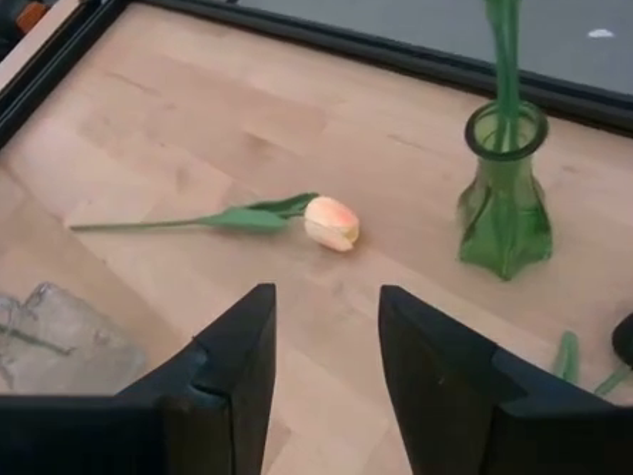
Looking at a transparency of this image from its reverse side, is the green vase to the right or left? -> left
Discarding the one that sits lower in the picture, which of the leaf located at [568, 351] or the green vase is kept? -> the green vase
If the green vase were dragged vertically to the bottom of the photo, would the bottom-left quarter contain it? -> no
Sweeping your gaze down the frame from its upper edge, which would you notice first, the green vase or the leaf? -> the green vase
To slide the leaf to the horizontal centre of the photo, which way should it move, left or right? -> left
